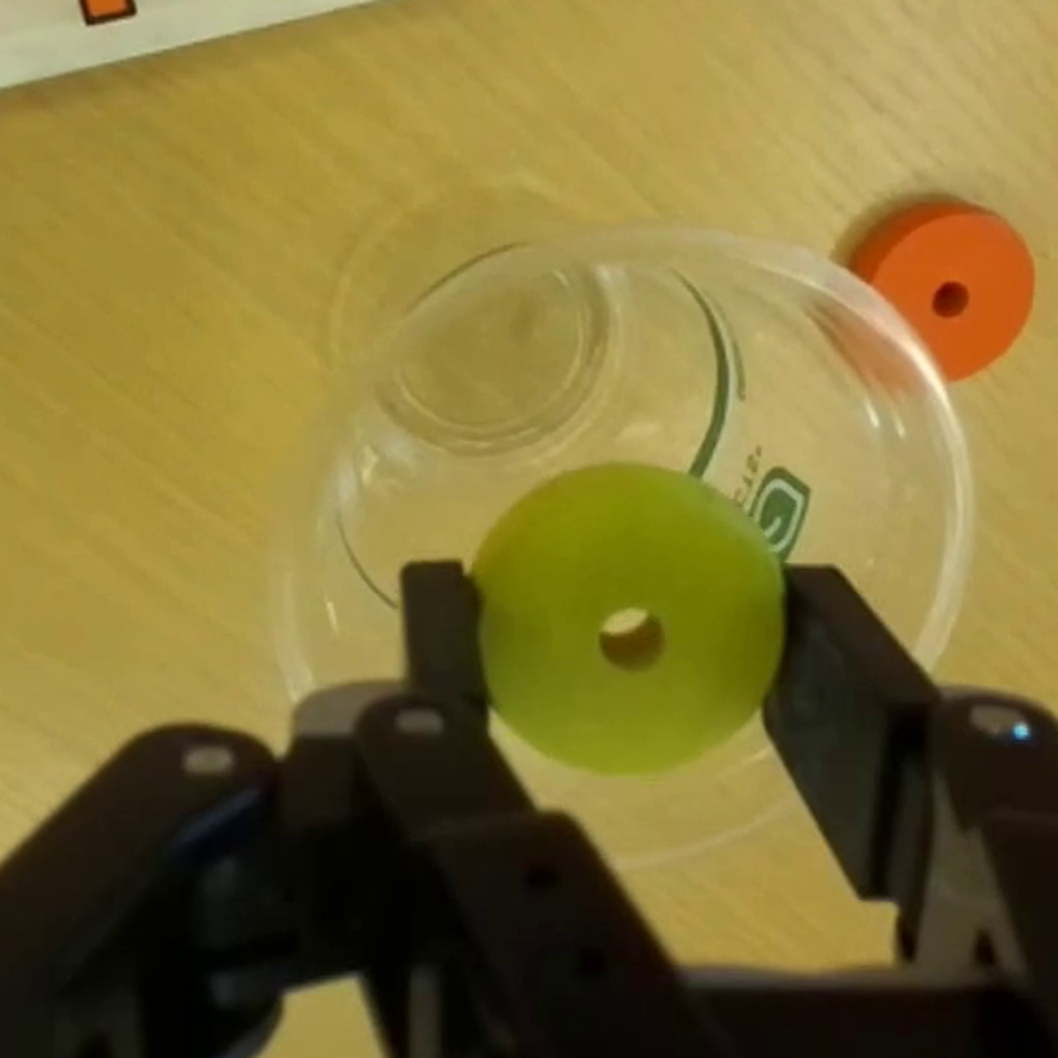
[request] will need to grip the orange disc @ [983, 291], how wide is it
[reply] Approx. 2.7 cm.
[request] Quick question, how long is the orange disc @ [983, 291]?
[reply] Approx. 3.8 cm.
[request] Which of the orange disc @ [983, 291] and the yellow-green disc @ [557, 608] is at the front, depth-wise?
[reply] The yellow-green disc.
